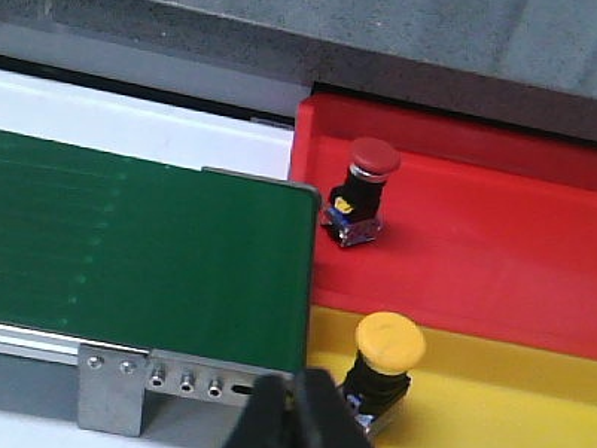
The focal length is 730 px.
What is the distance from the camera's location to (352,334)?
0.459 m

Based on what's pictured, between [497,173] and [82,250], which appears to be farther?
[497,173]

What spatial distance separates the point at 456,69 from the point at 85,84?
1.036 feet

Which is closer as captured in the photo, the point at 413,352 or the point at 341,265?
the point at 413,352

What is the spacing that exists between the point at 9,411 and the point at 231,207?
0.167m

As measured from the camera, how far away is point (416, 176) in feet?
2.061

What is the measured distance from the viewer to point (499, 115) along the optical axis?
614mm

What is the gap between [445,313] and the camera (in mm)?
509

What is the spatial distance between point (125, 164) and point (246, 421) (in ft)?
1.241

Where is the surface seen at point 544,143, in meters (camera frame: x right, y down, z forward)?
(0.210, -0.069, 0.634)

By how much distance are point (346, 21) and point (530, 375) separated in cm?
32.5

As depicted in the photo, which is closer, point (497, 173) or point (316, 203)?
point (316, 203)

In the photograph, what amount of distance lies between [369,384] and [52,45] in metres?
0.409

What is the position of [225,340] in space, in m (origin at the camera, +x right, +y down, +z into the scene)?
(-0.037, 0.058, 0.368)

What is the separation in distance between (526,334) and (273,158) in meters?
0.257

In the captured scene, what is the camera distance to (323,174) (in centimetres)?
60.3

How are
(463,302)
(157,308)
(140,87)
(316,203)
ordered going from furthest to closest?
1. (140,87)
2. (463,302)
3. (316,203)
4. (157,308)

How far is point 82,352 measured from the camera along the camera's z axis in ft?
1.162

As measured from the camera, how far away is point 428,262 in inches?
21.52

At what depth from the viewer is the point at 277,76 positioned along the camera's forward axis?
0.611 m

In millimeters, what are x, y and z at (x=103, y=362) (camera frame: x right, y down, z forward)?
(-95, 67, 356)

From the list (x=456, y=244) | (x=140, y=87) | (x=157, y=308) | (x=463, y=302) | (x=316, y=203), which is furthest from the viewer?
(x=140, y=87)

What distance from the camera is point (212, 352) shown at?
1.183ft
